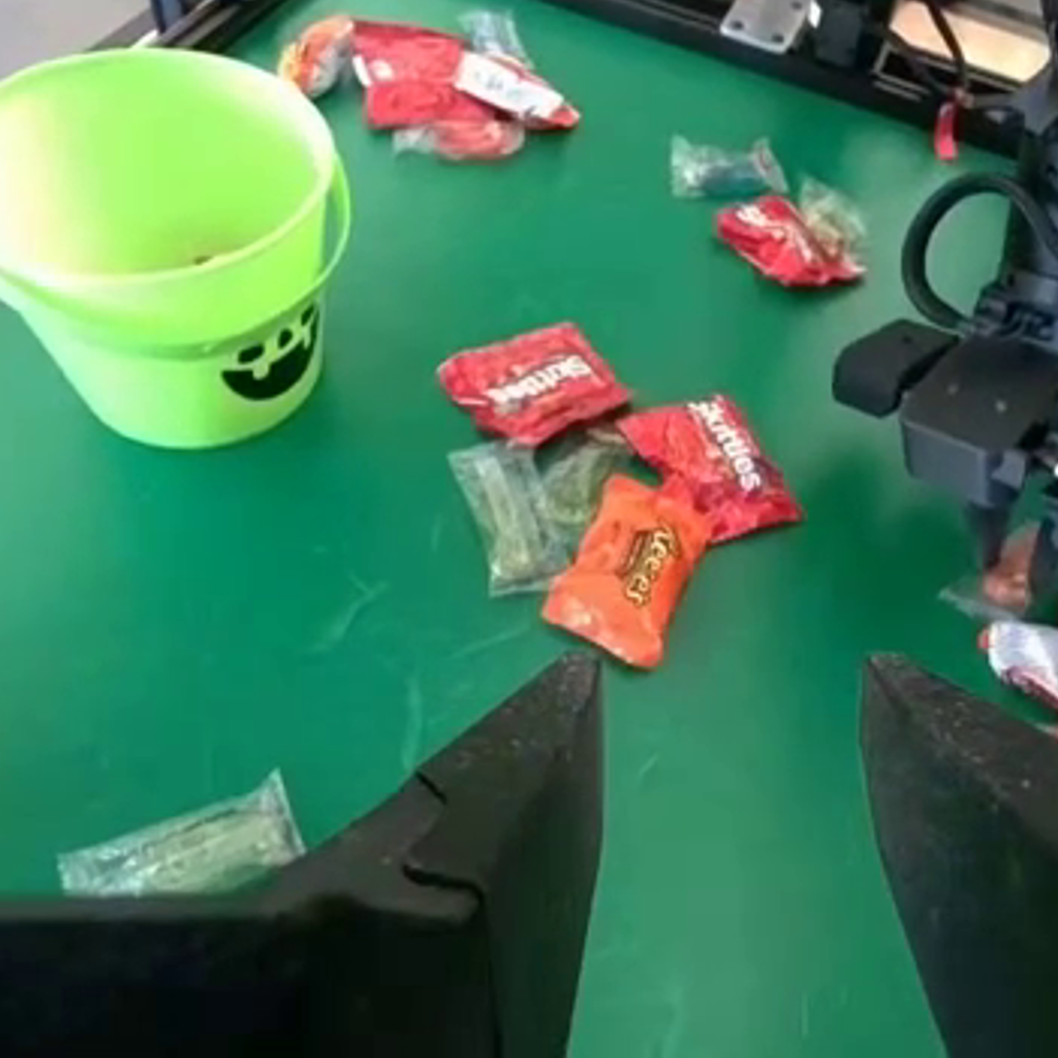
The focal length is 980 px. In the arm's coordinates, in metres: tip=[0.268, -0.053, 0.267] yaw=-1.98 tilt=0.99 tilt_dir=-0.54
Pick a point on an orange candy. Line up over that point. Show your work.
Orange candy: pixel (616, 592)
Spot straight below the gripper: (528, 1056)
Gap right in the picture ≈ 0.024 m
Gap up in the picture ≈ 0.173 m
Picture right, in the arm's axes = (cos(yaw), sin(yaw)) = (cos(-1.98), sin(-1.98)) = (-0.398, -0.917)
Picture up, in the arm's axes = (-sin(yaw), cos(yaw)) = (0.917, -0.398)
Move = gap right · picture right + gap up · picture up = 0.024 · (-0.398, -0.917) + 0.173 · (0.917, -0.398) = (0.149, -0.091) m
New position = tip + move = (0.268, -0.053) + (0.149, -0.091) = (0.417, -0.144) m
Length of the move = √(0.149² + (-0.091)²) = 0.175 m
Lined up already (within 0.02 m)? 0.175 ≥ 0.02, so no
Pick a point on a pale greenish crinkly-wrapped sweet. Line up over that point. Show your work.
Pale greenish crinkly-wrapped sweet: pixel (212, 848)
Spot straight below the gripper: (528, 1056)
Gap right in the picture ≈ -0.116 m
Gap up in the picture ≈ 0.062 m
Picture right, in the arm's axes = (cos(yaw), sin(yaw)) = (cos(-1.98), sin(-1.98)) = (-0.398, -0.917)
Picture up, in the arm's axes = (-sin(yaw), cos(yaw)) = (0.917, -0.398)
Move = gap right · picture right + gap up · picture up = -0.116 · (-0.398, -0.917) + 0.062 · (0.917, -0.398) = (0.103, 0.082) m
New position = tip + move = (0.268, -0.053) + (0.103, 0.082) = (0.371, 0.029) m
Length of the move = √(0.103² + 0.082²) = 0.132 m
Lined up already (within 0.02 m)? 0.132 ≥ 0.02, so no
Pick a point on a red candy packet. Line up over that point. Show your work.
Red candy packet: pixel (535, 384)
Spot straight below the gripper: (528, 1056)
Gap right in the picture ≈ -0.018 m
Gap up in the picture ≈ 0.293 m
Picture right, in the arm's axes = (cos(yaw), sin(yaw)) = (cos(-1.98), sin(-1.98)) = (-0.398, -0.917)
Picture up, in the arm's axes = (-sin(yaw), cos(yaw)) = (0.917, -0.398)
Move = gap right · picture right + gap up · picture up = -0.018 · (-0.398, -0.917) + 0.293 · (0.917, -0.398) = (0.276, -0.100) m
New position = tip + move = (0.268, -0.053) + (0.276, -0.100) = (0.544, -0.153) m
Length of the move = √(0.276² + (-0.100)²) = 0.294 m
Lined up already (within 0.02 m)? 0.294 ≥ 0.02, so no
